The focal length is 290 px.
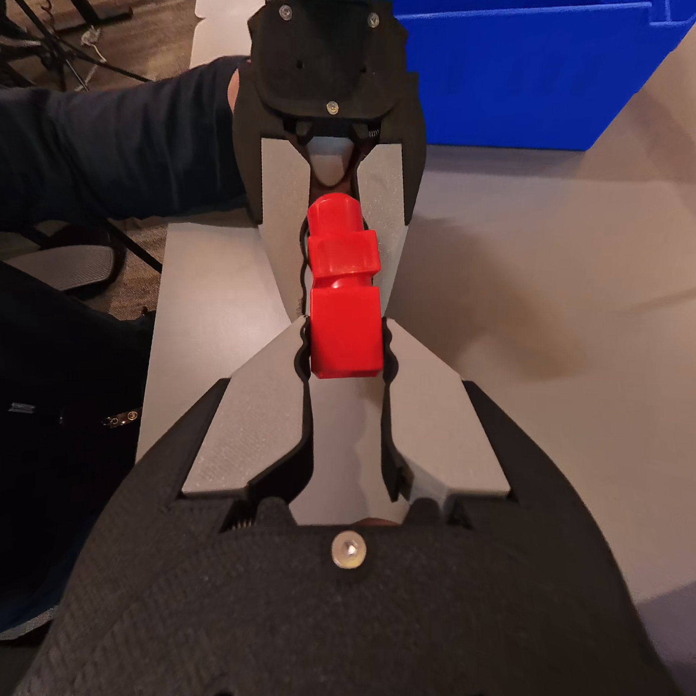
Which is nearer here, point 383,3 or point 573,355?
point 383,3

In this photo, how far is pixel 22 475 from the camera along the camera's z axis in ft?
0.816

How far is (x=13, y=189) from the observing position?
268 mm

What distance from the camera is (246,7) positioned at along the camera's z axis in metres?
0.430

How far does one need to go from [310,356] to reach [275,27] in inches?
6.01

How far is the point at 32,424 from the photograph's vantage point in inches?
10.22

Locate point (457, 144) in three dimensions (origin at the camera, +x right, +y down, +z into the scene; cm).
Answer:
(10.8, -20.2, 29.2)

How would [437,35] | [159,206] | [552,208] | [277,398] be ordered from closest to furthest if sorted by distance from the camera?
[277,398] → [437,35] → [552,208] → [159,206]

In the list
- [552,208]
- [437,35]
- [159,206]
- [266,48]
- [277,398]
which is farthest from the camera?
[159,206]

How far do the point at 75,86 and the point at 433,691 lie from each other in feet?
9.593

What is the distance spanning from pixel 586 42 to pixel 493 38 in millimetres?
60

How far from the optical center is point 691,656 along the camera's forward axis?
16.0 cm

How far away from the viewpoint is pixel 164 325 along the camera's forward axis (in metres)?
0.275

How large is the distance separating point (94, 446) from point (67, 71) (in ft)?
9.159

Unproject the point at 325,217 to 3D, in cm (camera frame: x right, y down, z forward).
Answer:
(-1.0, -6.0, 13.6)

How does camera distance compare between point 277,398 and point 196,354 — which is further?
point 196,354

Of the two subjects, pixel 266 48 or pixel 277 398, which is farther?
pixel 266 48

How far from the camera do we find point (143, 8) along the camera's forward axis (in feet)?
6.660

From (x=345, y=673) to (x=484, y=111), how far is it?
13.80 inches

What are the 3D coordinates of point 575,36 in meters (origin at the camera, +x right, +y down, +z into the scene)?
(0.151, -0.207, 0.197)

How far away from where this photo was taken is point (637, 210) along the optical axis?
248mm

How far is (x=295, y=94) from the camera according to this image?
0.141 m

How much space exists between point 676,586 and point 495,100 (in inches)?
14.13
